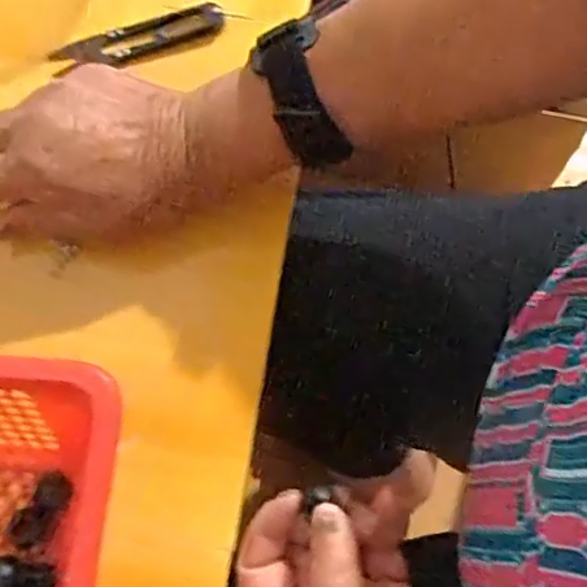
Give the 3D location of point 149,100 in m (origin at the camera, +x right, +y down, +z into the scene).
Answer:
(-0.071, -0.097, 0.372)

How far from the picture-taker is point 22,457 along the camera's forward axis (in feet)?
1.213

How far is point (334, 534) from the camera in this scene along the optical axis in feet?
1.070

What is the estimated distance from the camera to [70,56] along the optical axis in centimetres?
43.6

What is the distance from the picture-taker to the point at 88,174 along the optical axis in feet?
1.168

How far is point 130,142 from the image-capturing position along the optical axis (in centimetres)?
35.9

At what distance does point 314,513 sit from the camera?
33.5cm

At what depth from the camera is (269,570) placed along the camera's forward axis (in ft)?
1.157

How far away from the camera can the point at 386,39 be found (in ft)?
1.016

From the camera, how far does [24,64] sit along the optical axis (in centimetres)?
43.7

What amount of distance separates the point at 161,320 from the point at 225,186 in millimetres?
78

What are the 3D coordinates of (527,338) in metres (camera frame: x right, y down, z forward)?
(0.116, 0.022, 0.354)

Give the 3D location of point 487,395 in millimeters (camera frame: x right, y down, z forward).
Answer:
(100, 52, 373)
